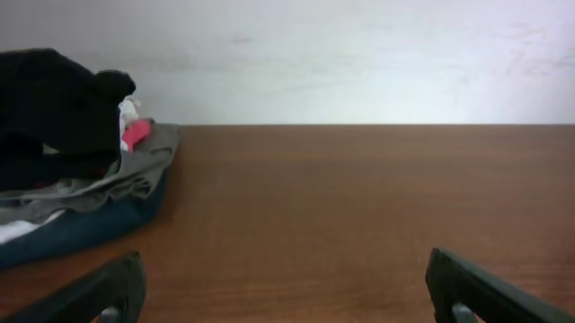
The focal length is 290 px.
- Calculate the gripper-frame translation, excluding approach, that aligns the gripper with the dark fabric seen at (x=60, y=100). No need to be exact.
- Along its own axes, the gripper should go toward the dark fabric seen at (x=60, y=100) by 22 centimetres left and 0 centimetres up.
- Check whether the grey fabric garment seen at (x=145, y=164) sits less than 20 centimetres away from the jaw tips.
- No.
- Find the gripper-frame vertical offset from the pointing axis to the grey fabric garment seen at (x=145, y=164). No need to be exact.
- The gripper's vertical error to the grey fabric garment seen at (x=145, y=164), expressed in its own frame, is 8 centimetres down.
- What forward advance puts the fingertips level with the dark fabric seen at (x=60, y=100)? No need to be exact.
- In the pointing direction, the distance still to close between the jaws and the dark fabric seen at (x=60, y=100) is 21 centimetres.
